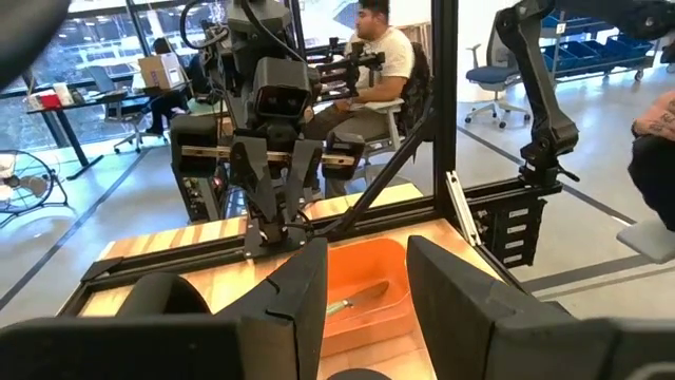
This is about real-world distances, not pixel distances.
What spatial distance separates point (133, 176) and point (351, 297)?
3.784m

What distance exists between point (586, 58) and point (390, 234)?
15.948ft

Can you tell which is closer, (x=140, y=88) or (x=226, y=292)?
(x=226, y=292)

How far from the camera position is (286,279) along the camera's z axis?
0.075m

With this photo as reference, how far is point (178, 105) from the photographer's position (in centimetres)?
353.9

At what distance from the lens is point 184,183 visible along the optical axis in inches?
94.44

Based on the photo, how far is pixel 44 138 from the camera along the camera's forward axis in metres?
3.958

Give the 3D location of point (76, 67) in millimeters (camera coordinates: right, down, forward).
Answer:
(-2992, -1436, 3839)

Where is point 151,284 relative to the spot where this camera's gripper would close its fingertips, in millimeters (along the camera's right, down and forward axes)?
(-156, 51, 153)

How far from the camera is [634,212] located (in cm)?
201.6

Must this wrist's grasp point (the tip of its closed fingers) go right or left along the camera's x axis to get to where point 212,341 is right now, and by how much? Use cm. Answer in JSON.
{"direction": "left", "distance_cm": 2.3}

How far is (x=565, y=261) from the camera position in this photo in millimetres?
1731

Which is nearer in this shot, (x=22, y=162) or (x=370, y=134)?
(x=370, y=134)

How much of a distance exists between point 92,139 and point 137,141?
1.634ft

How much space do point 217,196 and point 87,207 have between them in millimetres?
1841

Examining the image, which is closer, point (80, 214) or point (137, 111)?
point (80, 214)

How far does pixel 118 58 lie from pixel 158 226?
2508mm

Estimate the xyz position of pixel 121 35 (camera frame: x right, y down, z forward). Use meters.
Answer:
(-2.455, -1.780, 3.807)

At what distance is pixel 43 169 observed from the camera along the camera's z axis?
10.126 feet

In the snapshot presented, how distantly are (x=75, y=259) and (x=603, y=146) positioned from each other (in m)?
4.191

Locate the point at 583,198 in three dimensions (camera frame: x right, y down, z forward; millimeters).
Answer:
(1598, 37, 2213)

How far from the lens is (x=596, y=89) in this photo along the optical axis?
14.217 ft

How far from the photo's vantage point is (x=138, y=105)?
12.292ft

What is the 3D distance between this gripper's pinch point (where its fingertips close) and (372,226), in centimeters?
60.9

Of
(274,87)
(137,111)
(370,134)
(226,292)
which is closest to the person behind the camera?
(274,87)

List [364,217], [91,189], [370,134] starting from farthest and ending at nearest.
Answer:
[91,189]
[370,134]
[364,217]

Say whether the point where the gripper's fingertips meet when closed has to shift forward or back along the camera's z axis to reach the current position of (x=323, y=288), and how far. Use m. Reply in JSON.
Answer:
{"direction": "back", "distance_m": 0.020}
